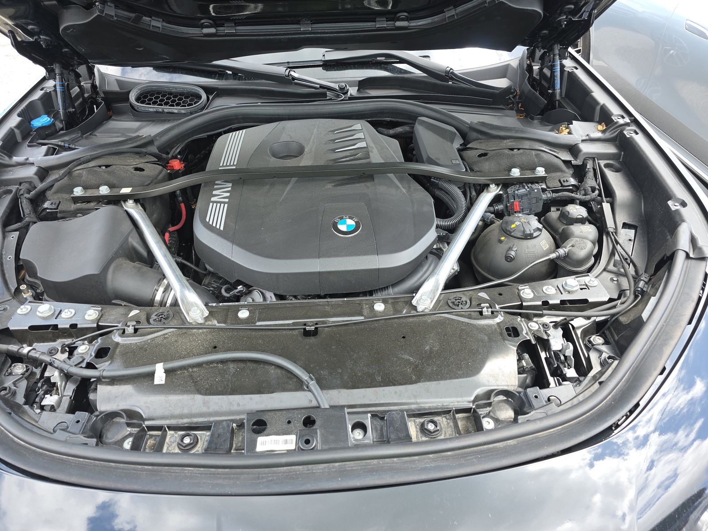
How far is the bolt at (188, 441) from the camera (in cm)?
79.2
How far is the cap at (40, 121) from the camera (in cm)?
129.3
